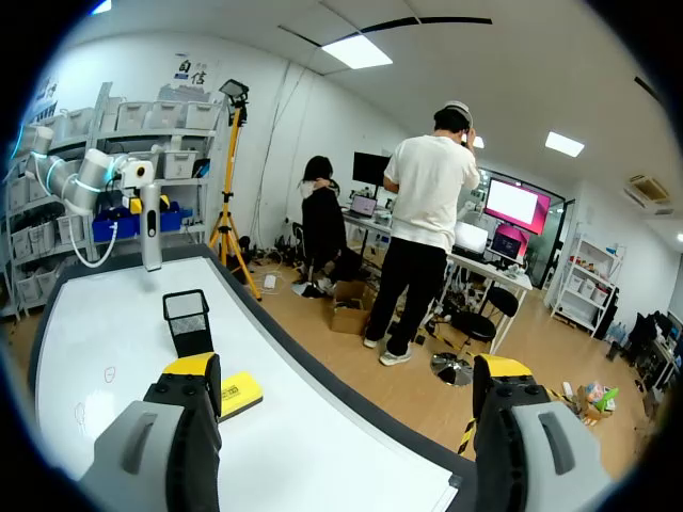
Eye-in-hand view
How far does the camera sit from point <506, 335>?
196.3 cm
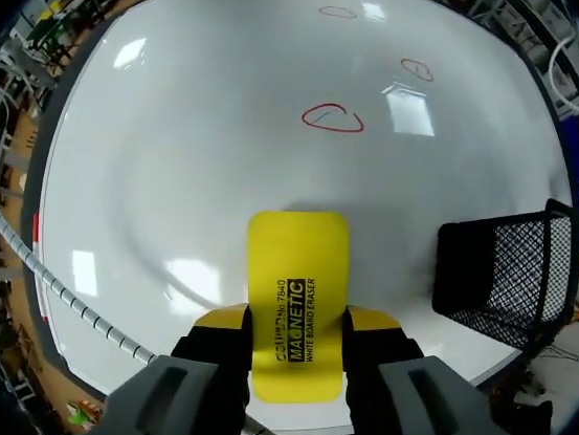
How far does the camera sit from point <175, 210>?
14.2 cm
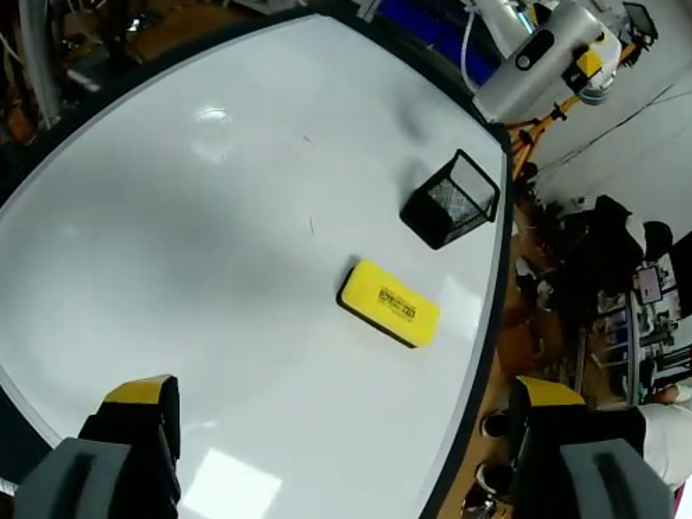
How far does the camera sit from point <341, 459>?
23.3 cm
